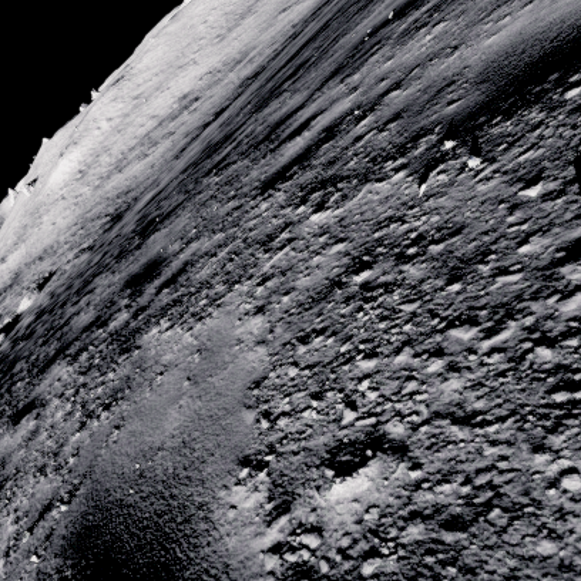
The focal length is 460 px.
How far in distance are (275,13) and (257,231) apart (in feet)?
163

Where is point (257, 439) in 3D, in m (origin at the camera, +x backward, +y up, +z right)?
(-1.52, -0.50, -0.12)

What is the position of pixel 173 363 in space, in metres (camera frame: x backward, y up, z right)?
(-2.56, -0.42, -0.68)

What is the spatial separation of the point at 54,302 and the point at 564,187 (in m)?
15.4

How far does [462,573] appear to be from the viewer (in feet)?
2.74

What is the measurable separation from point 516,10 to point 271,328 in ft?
7.44

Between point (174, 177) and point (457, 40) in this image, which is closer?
point (457, 40)

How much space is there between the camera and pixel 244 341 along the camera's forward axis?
2.12 m

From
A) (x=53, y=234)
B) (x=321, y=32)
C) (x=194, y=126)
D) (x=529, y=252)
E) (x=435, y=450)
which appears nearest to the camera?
(x=435, y=450)

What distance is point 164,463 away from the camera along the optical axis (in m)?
1.84

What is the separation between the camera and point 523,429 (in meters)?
0.95

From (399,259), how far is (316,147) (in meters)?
2.23

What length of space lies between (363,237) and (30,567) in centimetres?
215

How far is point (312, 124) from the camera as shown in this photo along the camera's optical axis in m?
4.37

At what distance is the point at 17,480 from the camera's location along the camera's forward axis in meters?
3.10

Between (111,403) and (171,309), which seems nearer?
(111,403)

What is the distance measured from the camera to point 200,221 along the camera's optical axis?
16.5 ft

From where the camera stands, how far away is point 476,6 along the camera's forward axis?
3261 millimetres

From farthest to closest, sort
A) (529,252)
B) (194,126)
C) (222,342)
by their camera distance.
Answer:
(194,126)
(222,342)
(529,252)

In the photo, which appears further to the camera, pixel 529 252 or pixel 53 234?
pixel 53 234

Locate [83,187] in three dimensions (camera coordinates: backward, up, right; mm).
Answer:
(-57511, 13369, -27034)

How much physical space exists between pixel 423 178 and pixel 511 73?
66 centimetres

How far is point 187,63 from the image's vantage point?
192 feet
